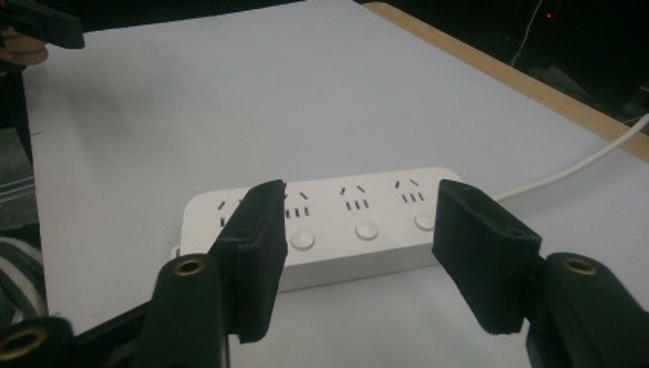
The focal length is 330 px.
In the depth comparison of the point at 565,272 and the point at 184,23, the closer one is the point at 565,272.
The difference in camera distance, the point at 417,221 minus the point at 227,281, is 0.155 m.
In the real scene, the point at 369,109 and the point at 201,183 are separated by 0.200 m, point to point.
